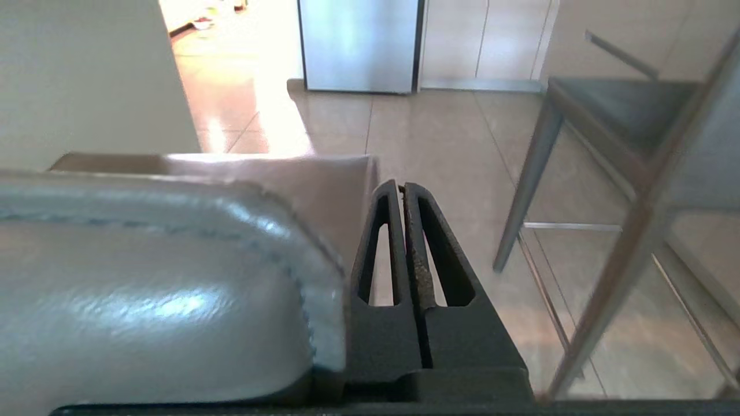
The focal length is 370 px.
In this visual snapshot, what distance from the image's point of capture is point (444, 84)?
7.280 feet

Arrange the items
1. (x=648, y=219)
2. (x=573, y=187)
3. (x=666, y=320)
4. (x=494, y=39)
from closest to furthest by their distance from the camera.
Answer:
(x=648, y=219)
(x=666, y=320)
(x=573, y=187)
(x=494, y=39)

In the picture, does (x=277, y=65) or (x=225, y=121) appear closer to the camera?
(x=225, y=121)

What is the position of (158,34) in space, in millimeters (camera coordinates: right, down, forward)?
(-495, -409, 850)

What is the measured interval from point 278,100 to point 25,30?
153.4 centimetres

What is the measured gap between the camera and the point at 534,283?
1.096 metres

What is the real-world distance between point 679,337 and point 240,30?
341.9cm

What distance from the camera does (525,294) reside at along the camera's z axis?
3.464 ft

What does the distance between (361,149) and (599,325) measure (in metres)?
1.211

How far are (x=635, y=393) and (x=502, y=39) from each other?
5.893ft

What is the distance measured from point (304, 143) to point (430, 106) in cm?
79.5

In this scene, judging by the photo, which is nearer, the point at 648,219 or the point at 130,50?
the point at 648,219

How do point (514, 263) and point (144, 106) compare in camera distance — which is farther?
point (514, 263)

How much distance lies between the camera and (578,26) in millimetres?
1856

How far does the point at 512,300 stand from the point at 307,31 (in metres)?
1.725

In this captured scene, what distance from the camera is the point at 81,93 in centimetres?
66.6

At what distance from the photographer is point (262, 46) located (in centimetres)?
282.7

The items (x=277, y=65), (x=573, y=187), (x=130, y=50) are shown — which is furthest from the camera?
(x=277, y=65)

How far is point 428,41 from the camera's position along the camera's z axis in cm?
205.8

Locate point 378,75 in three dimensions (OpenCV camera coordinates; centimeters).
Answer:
(2.8, -77.7, 211.6)

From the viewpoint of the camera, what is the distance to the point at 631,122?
24.67 inches

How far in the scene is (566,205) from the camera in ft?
4.635

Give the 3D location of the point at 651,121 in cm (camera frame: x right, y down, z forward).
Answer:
(46.1, -15.2, 61.6)
